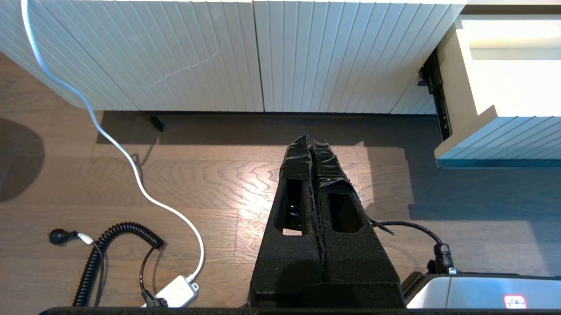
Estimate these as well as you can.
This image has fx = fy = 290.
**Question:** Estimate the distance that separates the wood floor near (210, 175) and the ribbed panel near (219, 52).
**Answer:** 35.6 cm or so.

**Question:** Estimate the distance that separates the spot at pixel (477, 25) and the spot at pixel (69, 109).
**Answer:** 98.5 cm or so.

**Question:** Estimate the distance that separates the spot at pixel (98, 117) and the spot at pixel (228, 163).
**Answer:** 39.0 cm or so.

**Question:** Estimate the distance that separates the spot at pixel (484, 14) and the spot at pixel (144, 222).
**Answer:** 80.5 cm or so.

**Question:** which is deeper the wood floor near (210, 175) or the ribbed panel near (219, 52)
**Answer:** Looks like the wood floor.

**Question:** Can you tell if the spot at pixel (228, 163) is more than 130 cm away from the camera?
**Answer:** No

